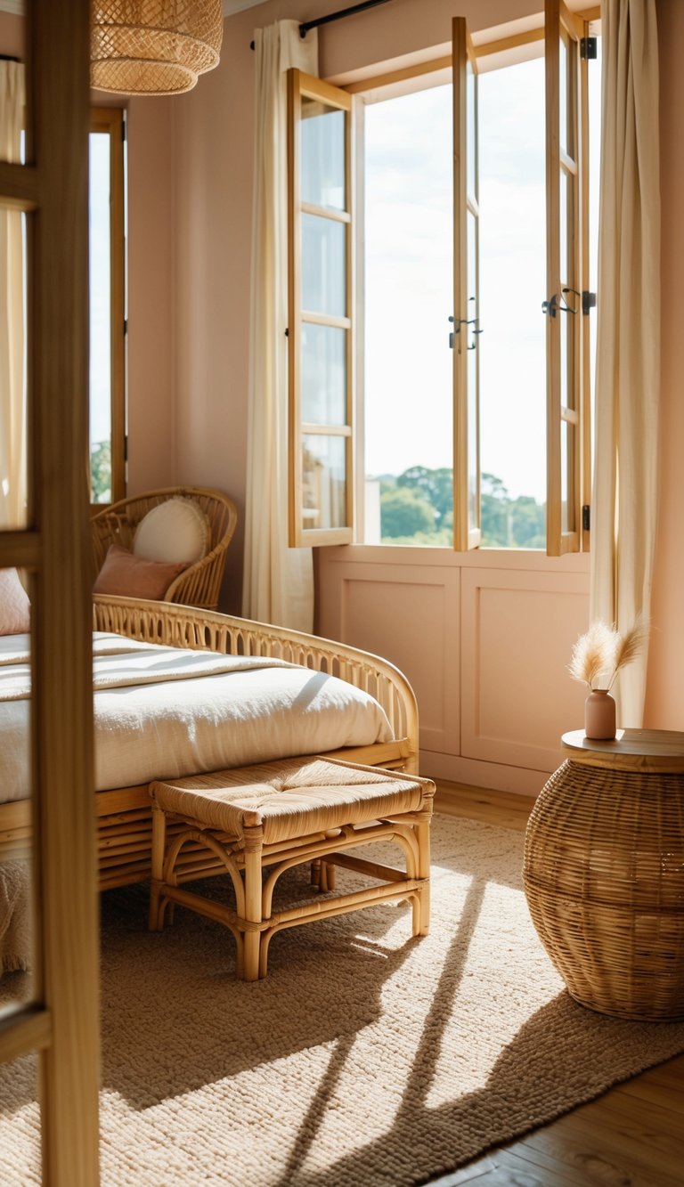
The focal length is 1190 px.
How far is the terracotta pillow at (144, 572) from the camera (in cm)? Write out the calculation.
Opposite edges: (93, 591), (185, 566)
Actual size: about 37.1 cm
Size in pixels = sqrt((185 - 93)^2 + (591 - 566)^2) = 95 px
Distance = focal length * actual size / size in pixels = 1190 * 37.1 / 95 = 464.7 cm
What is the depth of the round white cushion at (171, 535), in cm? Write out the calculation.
Opposite edges: (134, 533), (210, 533)
Actual size: about 30.8 cm
Size in pixels = 210 - 134 = 76 px
Distance = focal length * actual size / size in pixels = 1190 * 30.8 / 76 = 482.3 cm
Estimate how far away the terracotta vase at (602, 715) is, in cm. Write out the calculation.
Opposite edges: (601, 689), (601, 742)
Actual size: about 10.2 cm
Size in pixels = 742 - 689 = 53 px
Distance = focal length * actual size / size in pixels = 1190 * 10.2 / 53 = 229.0 cm
